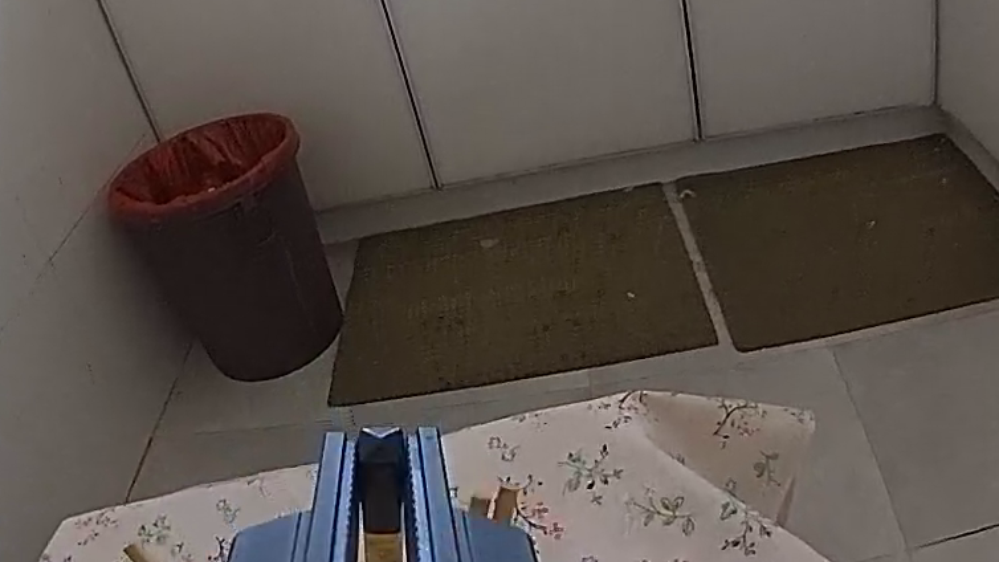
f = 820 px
After spinning the image half a turn, is the red-rimmed bin located at (215,212) on the right-hand side?

yes

Which way, right or left, should the red-rimmed bin located at (215,212) be pushed, as seen from the camera, to bring it to the middle of the picture?

right

